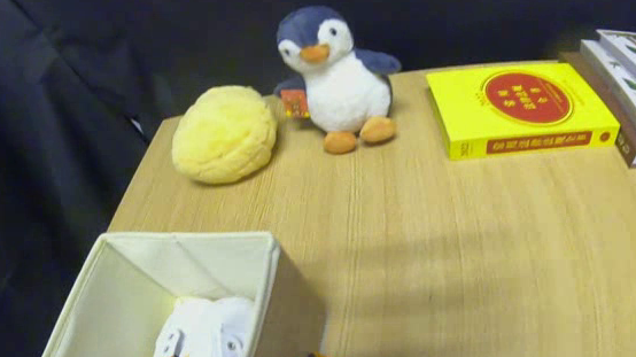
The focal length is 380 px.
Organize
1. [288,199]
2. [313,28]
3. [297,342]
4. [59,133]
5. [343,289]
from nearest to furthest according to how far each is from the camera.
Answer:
[297,342] < [343,289] < [313,28] < [288,199] < [59,133]

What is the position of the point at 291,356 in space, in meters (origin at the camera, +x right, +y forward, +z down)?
(-0.015, 0.259, 0.155)

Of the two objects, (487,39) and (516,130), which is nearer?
(516,130)

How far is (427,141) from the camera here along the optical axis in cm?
52.2

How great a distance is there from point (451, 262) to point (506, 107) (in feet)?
0.869

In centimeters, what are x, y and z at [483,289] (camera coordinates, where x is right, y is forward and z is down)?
(17.8, 35.0, 12.4)

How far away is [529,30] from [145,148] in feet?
3.489

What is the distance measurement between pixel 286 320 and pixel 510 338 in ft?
0.752

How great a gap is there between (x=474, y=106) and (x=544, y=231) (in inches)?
8.64

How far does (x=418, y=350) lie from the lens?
0.323 metres

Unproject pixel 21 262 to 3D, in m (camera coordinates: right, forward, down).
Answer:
(-0.724, 0.698, 0.229)

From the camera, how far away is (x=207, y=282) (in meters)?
0.343

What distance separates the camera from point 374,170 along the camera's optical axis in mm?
510

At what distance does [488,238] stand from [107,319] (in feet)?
1.355

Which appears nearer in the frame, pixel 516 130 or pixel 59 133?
pixel 516 130

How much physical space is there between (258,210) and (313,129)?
0.610ft

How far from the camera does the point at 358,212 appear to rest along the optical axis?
0.465 metres

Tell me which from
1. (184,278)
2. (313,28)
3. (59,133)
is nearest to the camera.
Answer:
(184,278)

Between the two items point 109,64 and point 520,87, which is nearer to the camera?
point 520,87

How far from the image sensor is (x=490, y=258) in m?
0.373

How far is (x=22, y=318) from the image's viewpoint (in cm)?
65.7

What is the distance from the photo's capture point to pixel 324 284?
0.405 m

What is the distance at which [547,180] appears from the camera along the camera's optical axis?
1.382 ft
